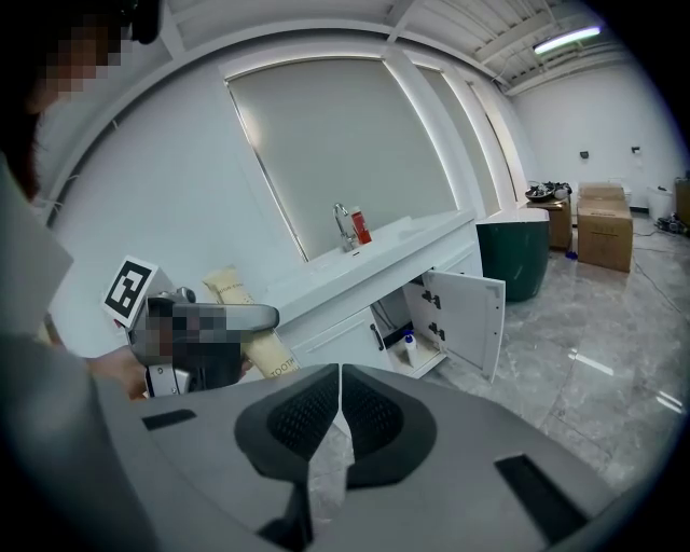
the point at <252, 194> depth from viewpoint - 79.1 centimeters.
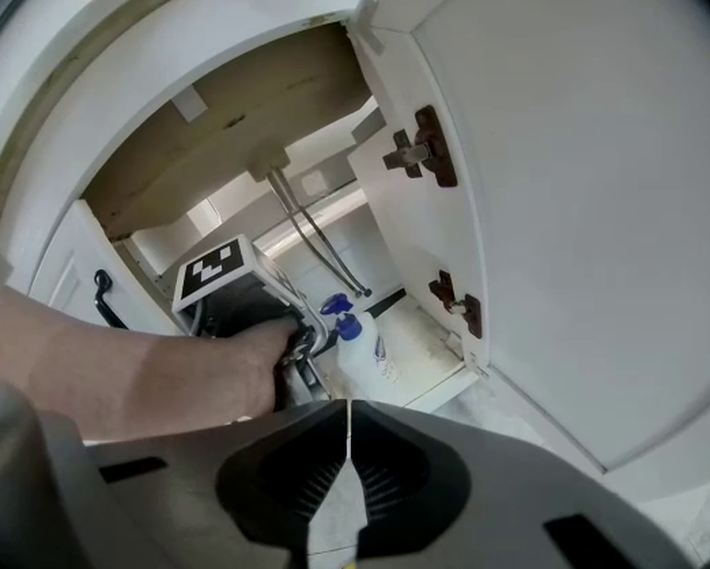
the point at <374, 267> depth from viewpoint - 69.0 centimeters.
